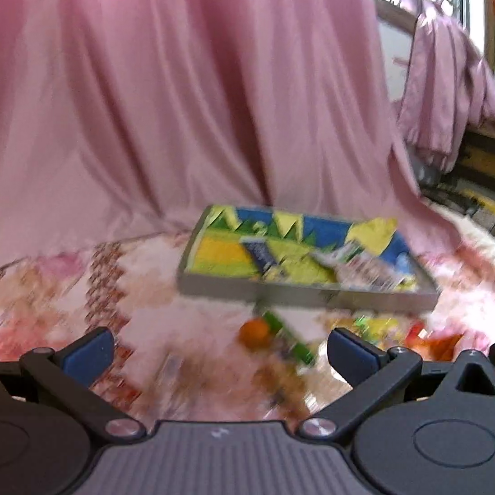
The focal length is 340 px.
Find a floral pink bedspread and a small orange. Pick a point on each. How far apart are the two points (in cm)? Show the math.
Floral pink bedspread: pixel (19, 307), depth: about 32.9 cm
Small orange: pixel (255, 335), depth: about 33.0 cm
Offset in the image plane: about 26.5 cm
Depth offset = 33.0 - 32.9 = 0.1 cm
Distance = sqrt(offset in the image plane^2 + depth offset^2) = sqrt(26.5^2 + 0.1^2) = 26.5 cm
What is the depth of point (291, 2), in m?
0.480
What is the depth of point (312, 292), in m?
0.387
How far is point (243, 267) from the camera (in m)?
0.481
